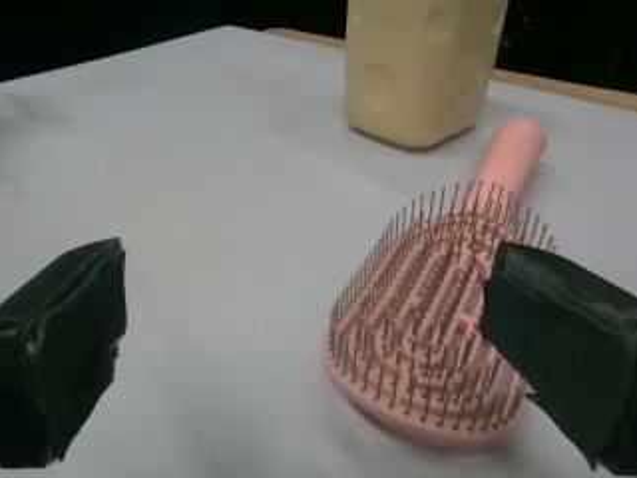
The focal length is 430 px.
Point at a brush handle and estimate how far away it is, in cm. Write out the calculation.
Position in the image: (520, 138)
Edges: (491, 146), (533, 163)
Size in the image = √((533 − 491)² + (163 − 146)²) = 45 px
True size ≈ 2.4 cm
Depth = focal length × true size ÷ size in the image = 430 × 2.4 ÷ 45 = 22.9 cm
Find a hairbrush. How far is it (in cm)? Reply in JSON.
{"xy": [417, 371], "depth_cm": 15.6}
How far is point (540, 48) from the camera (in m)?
1.70
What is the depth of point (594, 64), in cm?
161.5
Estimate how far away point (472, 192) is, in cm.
22.9
